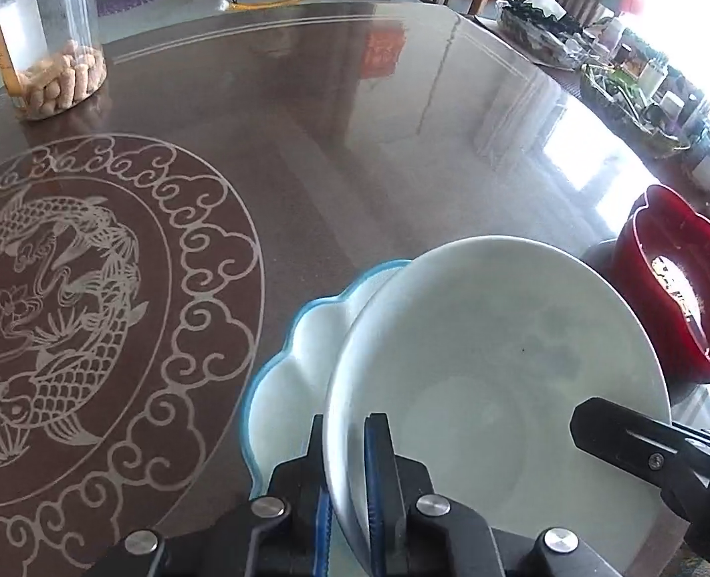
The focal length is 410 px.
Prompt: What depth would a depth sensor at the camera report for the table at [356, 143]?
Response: 31 centimeters

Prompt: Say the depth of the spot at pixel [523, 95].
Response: 43 centimeters

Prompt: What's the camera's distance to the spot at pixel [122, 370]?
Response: 19 centimeters

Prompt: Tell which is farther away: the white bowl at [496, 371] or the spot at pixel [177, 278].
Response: The spot at pixel [177, 278]

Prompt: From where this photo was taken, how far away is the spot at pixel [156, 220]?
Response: 24 centimeters

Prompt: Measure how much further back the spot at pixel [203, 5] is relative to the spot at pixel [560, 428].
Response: 133 centimeters

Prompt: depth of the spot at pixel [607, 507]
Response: 10 centimeters

